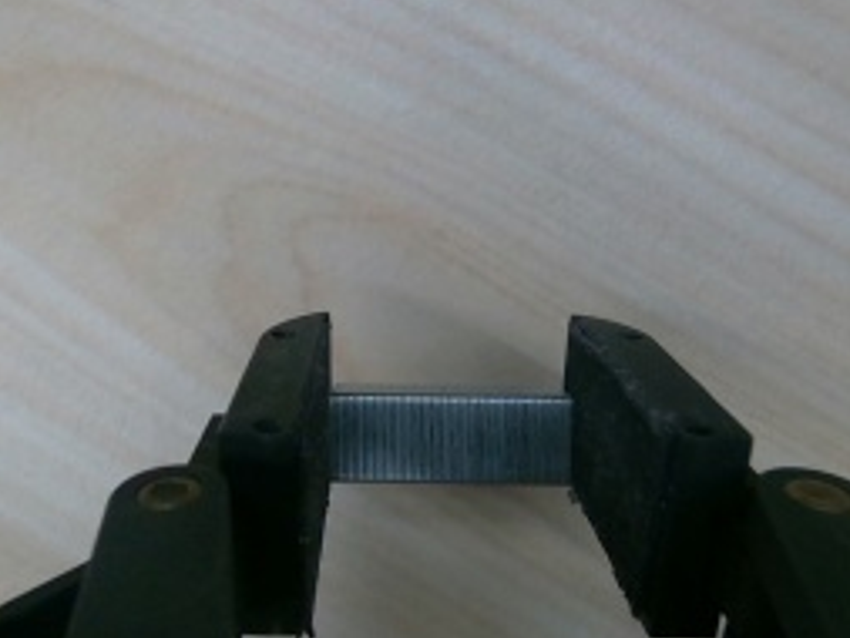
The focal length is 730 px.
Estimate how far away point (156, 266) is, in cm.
12.4
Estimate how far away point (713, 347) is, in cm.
12.2
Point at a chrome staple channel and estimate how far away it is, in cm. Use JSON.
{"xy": [414, 438], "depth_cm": 9.4}
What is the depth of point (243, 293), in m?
0.124
